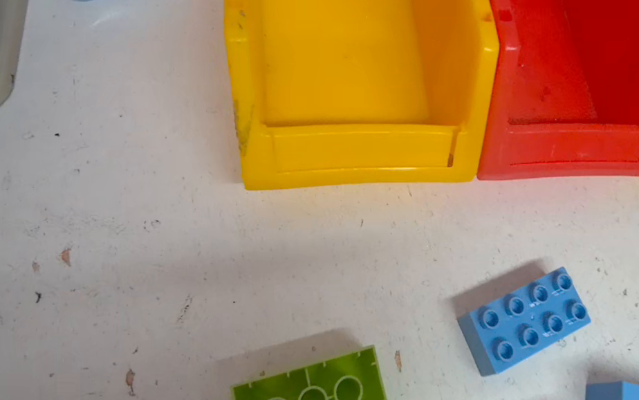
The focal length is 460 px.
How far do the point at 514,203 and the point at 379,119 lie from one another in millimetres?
95

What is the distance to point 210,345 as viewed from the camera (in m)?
0.232

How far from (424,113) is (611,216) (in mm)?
136

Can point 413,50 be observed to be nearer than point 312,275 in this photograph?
No

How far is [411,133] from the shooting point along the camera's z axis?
230mm

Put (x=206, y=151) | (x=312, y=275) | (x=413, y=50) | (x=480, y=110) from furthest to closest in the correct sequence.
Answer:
(x=413, y=50), (x=206, y=151), (x=312, y=275), (x=480, y=110)

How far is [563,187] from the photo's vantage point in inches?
10.83

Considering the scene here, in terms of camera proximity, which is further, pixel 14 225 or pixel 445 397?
pixel 14 225

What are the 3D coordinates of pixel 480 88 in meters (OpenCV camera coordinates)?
(0.080, -0.051, 0.219)

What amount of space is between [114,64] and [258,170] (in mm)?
115

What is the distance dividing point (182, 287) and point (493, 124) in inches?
6.76

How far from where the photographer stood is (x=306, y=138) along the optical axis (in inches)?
8.94

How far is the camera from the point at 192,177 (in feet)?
0.866

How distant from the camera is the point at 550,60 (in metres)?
0.309

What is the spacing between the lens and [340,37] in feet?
0.990

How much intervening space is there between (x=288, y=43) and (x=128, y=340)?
0.176 meters

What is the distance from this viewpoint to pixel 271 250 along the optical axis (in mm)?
251

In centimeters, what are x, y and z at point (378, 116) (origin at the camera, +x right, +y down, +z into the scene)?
(3.8, -4.7, 28.2)

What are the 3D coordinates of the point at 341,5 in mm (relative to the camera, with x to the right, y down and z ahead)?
(18, -117, 311)

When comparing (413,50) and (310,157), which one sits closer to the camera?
(310,157)

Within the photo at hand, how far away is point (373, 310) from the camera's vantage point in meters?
0.241

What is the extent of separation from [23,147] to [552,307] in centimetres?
28.0

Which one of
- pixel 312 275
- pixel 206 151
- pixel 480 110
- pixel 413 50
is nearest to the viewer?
pixel 480 110
